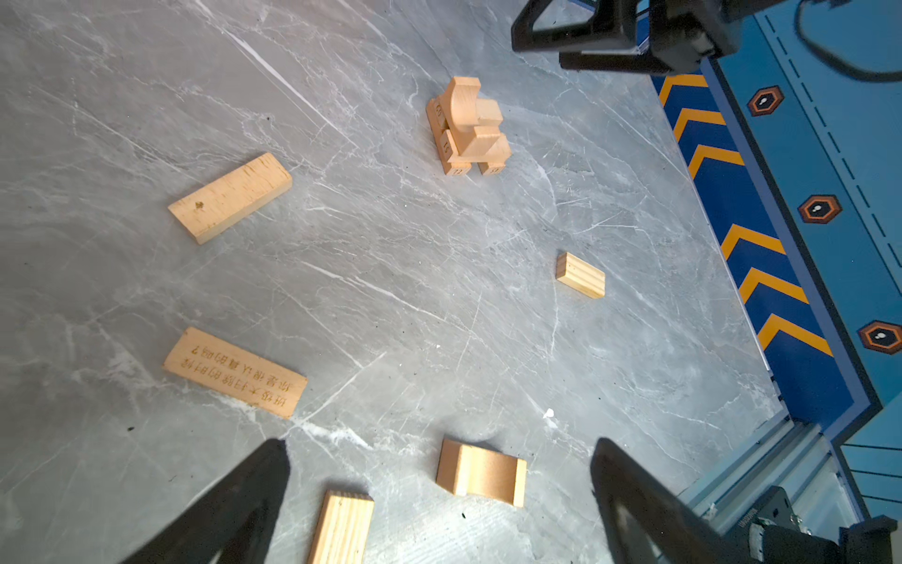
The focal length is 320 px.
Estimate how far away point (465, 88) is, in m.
0.291
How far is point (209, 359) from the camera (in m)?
0.187
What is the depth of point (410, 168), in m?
0.307
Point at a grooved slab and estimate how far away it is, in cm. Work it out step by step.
Position in the image: (346, 515)
Opposite edges: (317, 525), (367, 536)
Apparent size = sqrt((367 - 317)**2 + (536 - 525)**2) = 51 px
Actual size ~ 3.1 cm
Distance from the camera = focal length * actual size / apparent size = 320 * 3.1 / 51 = 19.5 cm
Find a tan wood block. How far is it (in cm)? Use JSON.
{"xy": [205, 359], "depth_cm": 18.6}
